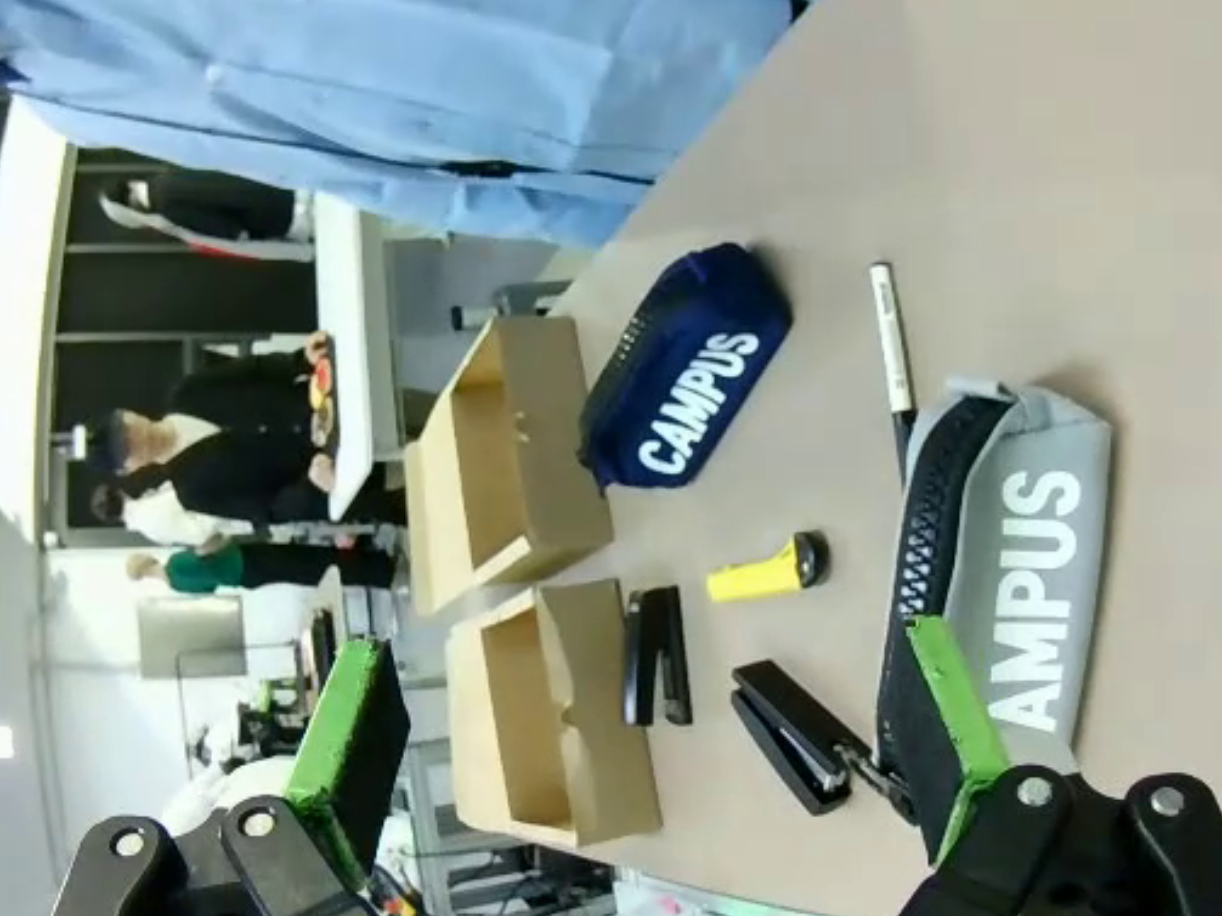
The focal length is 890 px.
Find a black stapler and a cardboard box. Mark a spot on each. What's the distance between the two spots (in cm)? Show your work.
Black stapler: at (652, 625), depth: about 72.5 cm
Cardboard box: at (479, 504), depth: about 99.8 cm
Difference in the image plane: about 19.3 cm
Depth difference = 99.8 - 72.5 = 27.3 cm
Straight-line distance = sqrt(difference in the image plane^2 + depth difference^2) = sqrt(19.3^2 + 27.3^2) = 33.4 cm
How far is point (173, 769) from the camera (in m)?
5.34
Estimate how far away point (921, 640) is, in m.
0.12
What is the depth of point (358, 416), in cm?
206.8
